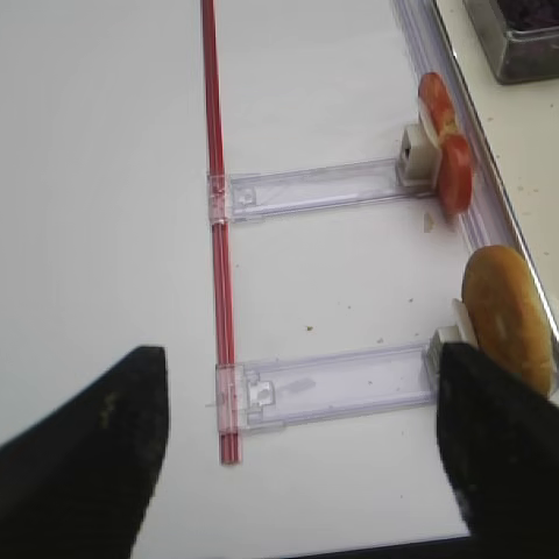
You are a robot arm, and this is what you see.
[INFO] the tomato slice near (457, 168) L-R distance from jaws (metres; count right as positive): 0.093
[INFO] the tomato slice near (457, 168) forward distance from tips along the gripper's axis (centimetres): 22.5
